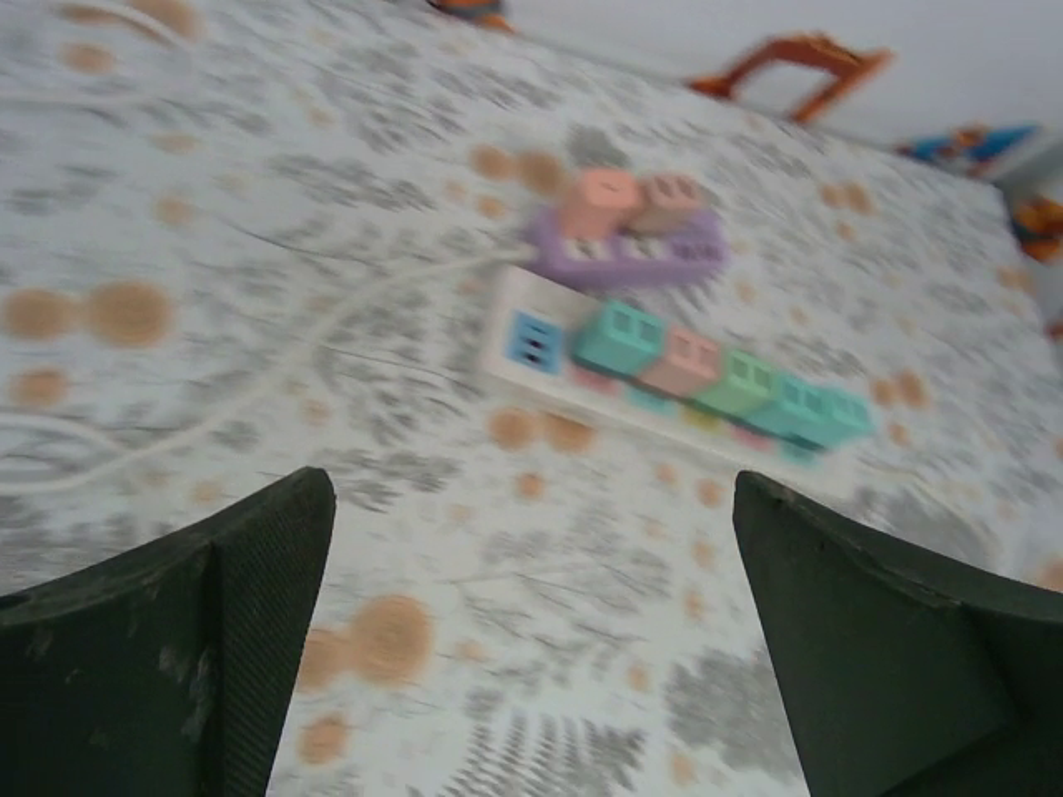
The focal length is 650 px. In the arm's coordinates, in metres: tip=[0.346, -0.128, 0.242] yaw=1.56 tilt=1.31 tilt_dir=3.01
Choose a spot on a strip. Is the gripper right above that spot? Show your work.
Strip: at (529, 309)
Going straight down, the gripper lands at: (358, 595)
Error right in the image ≈ 0.082 m
Error up in the image ≈ 0.175 m
Image right, in the arm's axes = (cos(yaw), sin(yaw)) = (cos(1.56), sin(1.56)) = (0.011, 1.000)
Image up, in the arm's axes = (-sin(yaw), cos(yaw)) = (-1.000, 0.011)
Move = error right × image right + error up × image up = 0.082 × (0.011, 1.000) + 0.175 × (-1.000, 0.011) = (-0.174, 0.084) m
Goal = tip + move = (0.346, -0.128) + (-0.174, 0.084) = (0.172, -0.044) m
Length of the move = √((-0.174)² + 0.084²) = 0.193 m
Lined up (within 0.02 m)? 0.193 ≥ 0.02, so no
